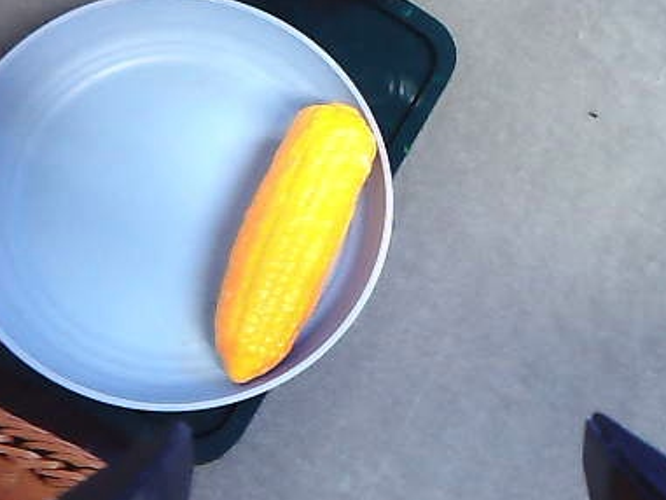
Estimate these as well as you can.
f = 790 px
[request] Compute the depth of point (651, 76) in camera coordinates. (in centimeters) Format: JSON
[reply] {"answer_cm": 46.2}
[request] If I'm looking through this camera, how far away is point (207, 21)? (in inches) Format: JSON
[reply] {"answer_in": 16.1}
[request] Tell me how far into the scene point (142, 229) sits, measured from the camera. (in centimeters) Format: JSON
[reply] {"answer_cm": 40.1}
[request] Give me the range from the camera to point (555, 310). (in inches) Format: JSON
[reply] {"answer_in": 16.7}
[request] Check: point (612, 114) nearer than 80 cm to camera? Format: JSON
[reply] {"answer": true}
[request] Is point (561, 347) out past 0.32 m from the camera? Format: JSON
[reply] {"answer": true}
